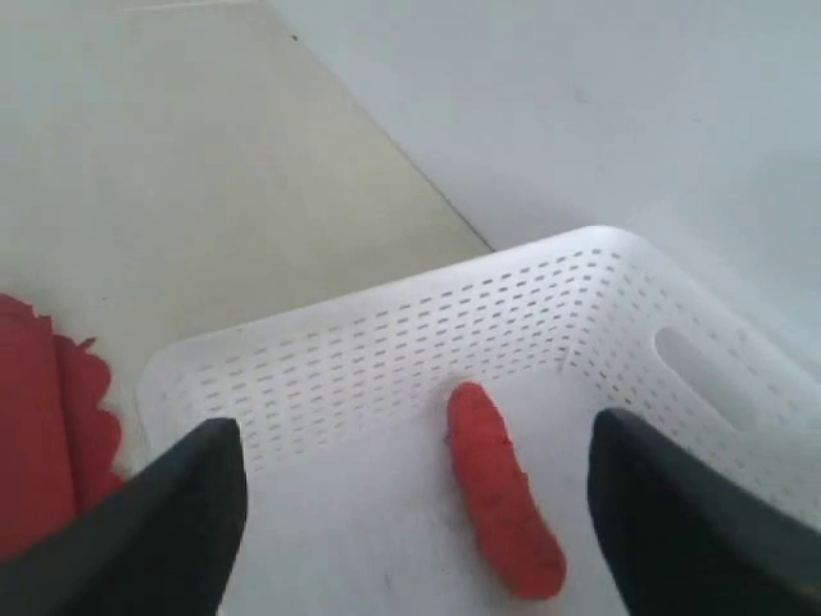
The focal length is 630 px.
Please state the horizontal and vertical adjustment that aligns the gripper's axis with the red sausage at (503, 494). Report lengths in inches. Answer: The in-plane displacement from the gripper axis to the red sausage at (503, 494) amounts to 2 in to the right and 4 in down.
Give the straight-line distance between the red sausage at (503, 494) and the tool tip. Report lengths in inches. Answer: The fingertips are 6 in from the red sausage at (503, 494).
